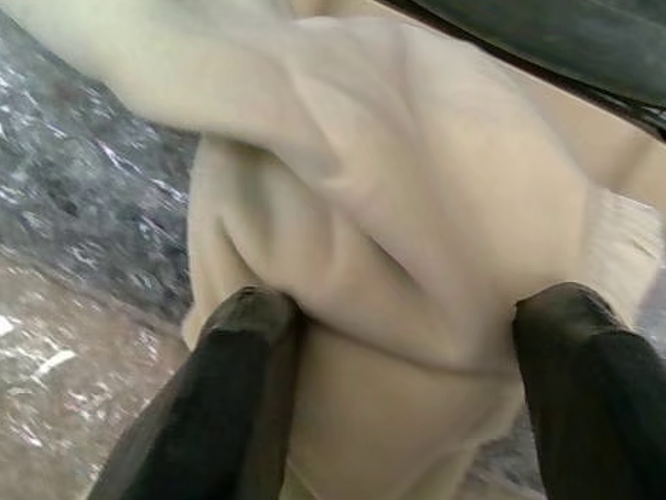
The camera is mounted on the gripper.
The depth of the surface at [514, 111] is 0.102 m.
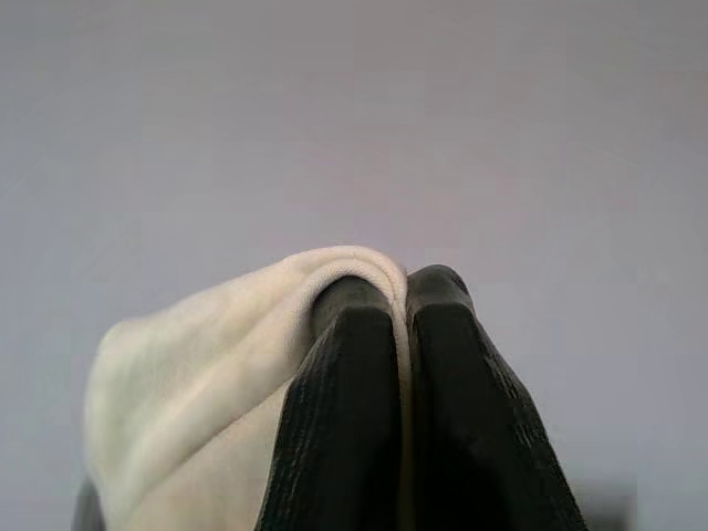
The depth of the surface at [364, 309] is 0.077 m.
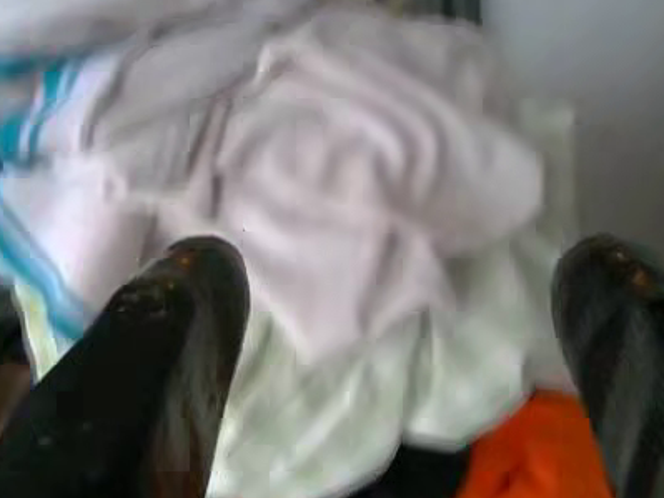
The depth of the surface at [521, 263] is 0.302 m.
